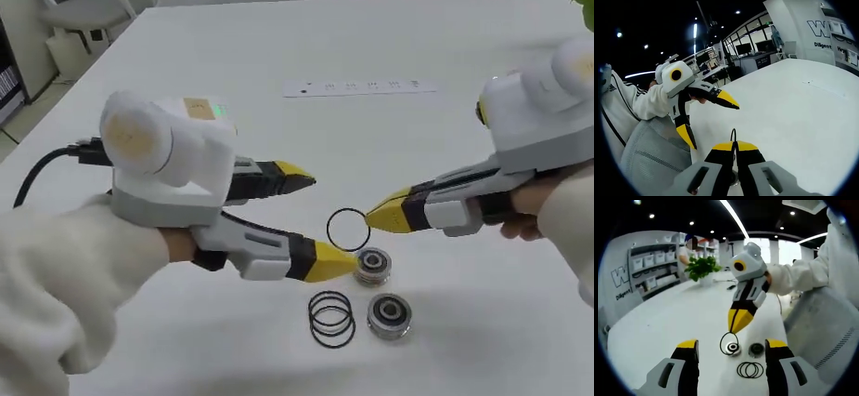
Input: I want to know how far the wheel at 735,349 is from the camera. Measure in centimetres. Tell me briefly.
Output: 19.1 cm from the camera.
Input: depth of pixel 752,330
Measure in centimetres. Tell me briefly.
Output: About 27.4 cm from the camera.
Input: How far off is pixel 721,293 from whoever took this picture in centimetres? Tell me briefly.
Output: 61.0 cm from the camera.
